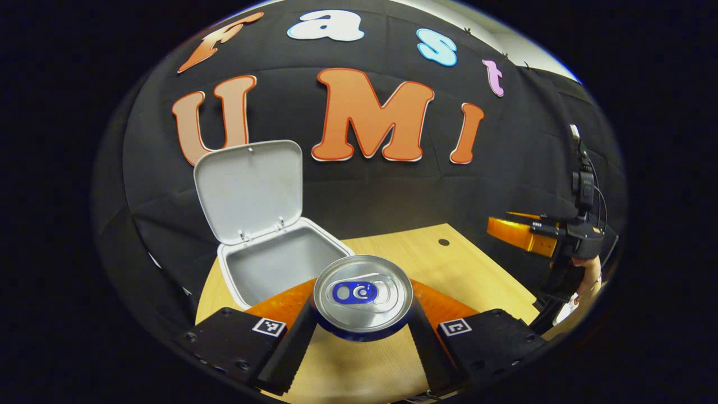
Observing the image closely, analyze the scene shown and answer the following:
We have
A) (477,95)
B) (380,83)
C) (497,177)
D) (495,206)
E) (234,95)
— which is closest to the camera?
(234,95)

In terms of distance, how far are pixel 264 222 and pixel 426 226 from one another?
29.66 inches

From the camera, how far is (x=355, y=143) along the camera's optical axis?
50.4 cm

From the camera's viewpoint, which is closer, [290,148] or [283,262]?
[290,148]

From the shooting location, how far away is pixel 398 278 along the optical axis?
112mm

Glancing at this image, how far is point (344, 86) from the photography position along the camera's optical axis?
1.262 feet

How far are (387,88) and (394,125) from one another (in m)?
0.138

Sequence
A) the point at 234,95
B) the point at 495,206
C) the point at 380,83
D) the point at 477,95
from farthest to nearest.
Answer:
the point at 495,206, the point at 477,95, the point at 380,83, the point at 234,95

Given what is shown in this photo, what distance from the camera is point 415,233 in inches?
33.07

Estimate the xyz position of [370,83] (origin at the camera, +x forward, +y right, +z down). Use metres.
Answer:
(0.395, 0.031, -0.399)

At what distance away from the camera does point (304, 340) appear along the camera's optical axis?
7.1cm

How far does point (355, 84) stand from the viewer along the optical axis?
0.387m

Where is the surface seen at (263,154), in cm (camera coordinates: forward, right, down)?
(27.4, -16.9, -10.9)

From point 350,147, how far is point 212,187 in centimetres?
39.0

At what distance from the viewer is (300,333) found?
0.070 meters

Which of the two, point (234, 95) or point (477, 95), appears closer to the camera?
point (234, 95)

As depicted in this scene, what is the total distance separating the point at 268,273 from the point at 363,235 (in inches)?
17.70

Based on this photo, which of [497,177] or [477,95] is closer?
[477,95]

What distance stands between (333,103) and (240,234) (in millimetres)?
431

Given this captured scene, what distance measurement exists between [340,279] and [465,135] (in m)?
0.767

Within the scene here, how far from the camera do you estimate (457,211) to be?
0.861m

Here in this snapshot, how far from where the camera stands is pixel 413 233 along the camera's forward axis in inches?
33.02

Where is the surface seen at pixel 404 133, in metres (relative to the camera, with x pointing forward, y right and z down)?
(0.521, 0.145, -0.271)
